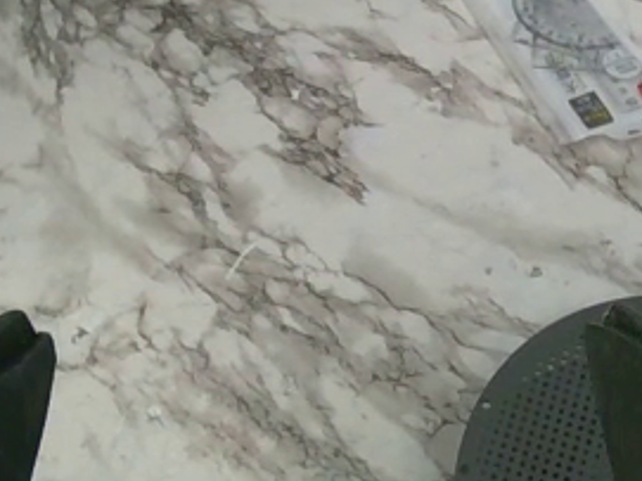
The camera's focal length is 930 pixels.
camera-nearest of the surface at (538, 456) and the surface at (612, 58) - the surface at (538, 456)
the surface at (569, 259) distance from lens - 51 cm
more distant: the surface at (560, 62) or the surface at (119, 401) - the surface at (560, 62)
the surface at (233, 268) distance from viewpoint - 51 cm
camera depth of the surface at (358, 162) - 55 cm
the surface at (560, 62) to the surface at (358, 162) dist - 15 cm
